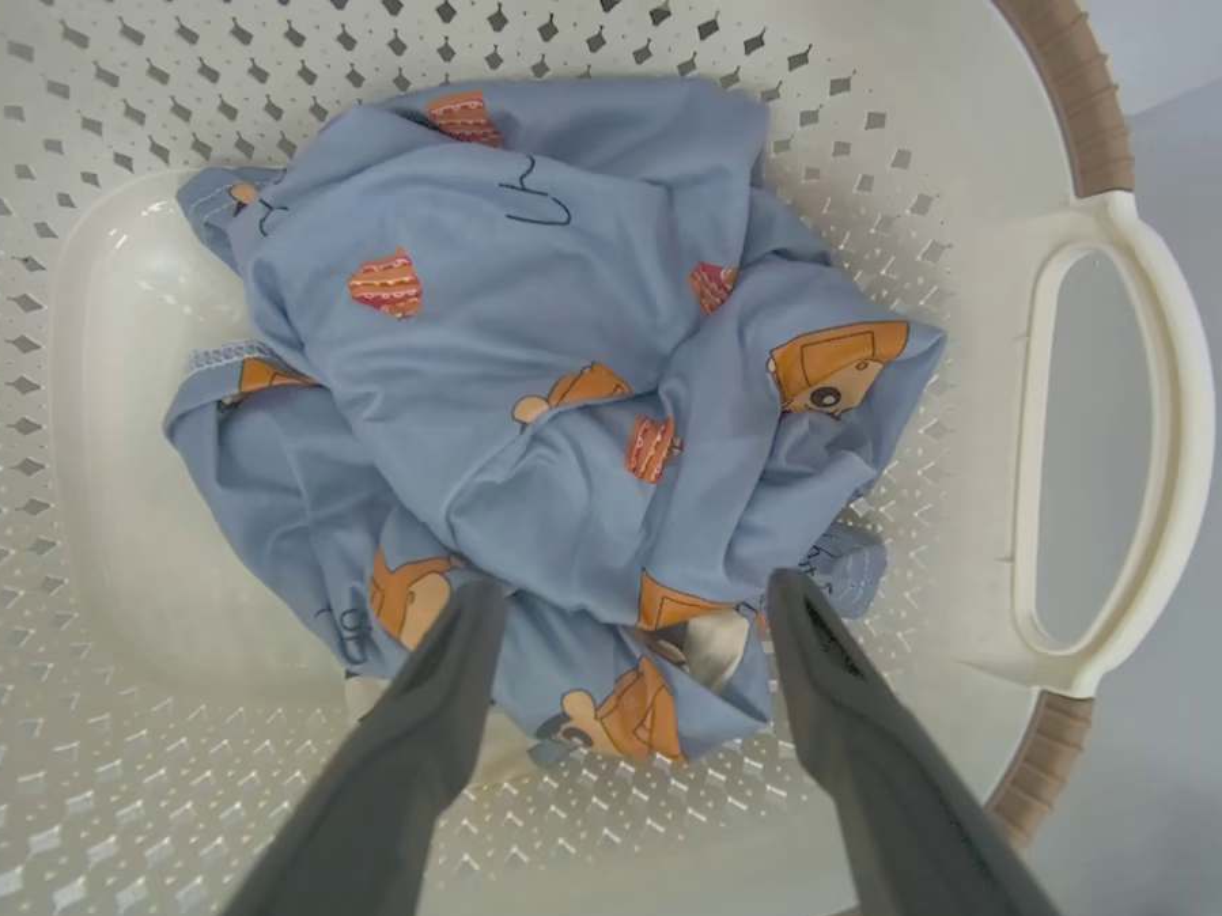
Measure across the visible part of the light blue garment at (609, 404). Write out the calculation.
Physical size ≈ 16.5 cm
Endpoints: (241, 273), (857, 493)
Size in pixels = √((857 - 241)² + (493 - 273)²) = 654 px
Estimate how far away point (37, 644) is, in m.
0.173
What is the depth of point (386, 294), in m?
0.162
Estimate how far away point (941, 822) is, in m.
0.063
